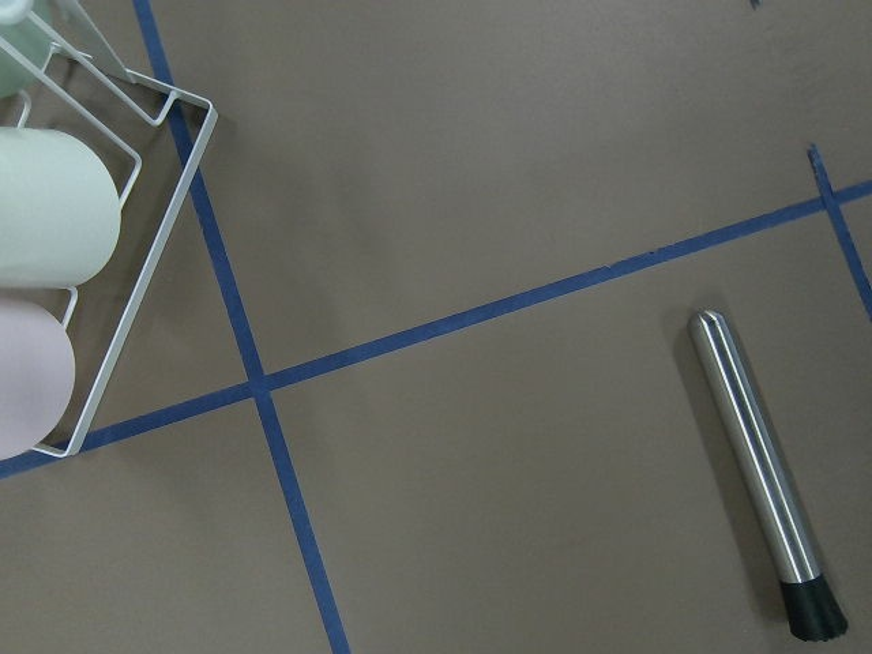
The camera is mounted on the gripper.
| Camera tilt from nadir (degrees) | 8 |
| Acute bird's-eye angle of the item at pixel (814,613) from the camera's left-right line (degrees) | 73 |
